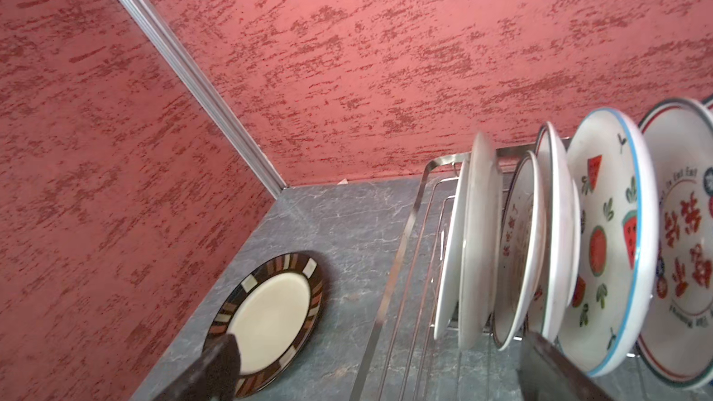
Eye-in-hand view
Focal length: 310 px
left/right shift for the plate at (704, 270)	right: 22.8 centimetres
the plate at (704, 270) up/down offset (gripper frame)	down: 5.9 centimetres
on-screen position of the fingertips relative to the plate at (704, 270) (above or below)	below
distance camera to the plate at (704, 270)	20.9 centimetres
